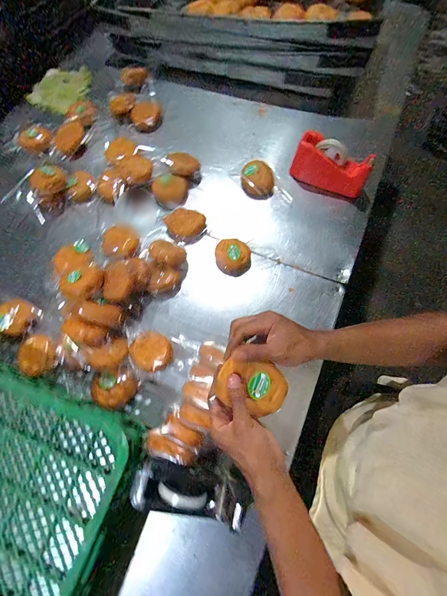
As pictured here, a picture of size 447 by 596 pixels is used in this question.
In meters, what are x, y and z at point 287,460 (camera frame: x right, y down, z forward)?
(0.134, 0.336, 0.565)

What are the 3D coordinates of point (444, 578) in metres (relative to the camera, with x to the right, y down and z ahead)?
(0.160, 0.203, 0.198)

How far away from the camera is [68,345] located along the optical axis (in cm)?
58.9

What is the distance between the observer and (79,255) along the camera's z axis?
0.66 meters

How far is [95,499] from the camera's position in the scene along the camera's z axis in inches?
21.55

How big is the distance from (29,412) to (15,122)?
86.6cm

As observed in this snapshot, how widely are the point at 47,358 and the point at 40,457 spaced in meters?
0.20

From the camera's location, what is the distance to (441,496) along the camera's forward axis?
236 millimetres

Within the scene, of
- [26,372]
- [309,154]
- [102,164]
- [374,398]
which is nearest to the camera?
[374,398]

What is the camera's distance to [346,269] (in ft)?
2.27

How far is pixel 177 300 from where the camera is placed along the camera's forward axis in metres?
0.68

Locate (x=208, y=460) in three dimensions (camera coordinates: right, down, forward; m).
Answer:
(-0.027, 0.293, 0.491)

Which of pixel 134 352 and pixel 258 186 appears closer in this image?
pixel 134 352

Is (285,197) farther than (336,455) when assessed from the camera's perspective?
Yes

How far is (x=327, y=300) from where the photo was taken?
0.68 metres

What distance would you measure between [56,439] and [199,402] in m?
0.34

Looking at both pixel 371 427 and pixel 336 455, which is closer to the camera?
pixel 371 427

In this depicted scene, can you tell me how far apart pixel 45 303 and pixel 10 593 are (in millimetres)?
560

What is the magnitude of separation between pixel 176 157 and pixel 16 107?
21.68 inches

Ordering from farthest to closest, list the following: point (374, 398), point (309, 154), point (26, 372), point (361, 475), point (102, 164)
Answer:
point (102, 164) > point (309, 154) > point (26, 372) > point (374, 398) > point (361, 475)

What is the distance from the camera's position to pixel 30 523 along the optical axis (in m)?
0.54

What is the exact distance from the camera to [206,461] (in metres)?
0.49

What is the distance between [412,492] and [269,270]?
51.7 centimetres
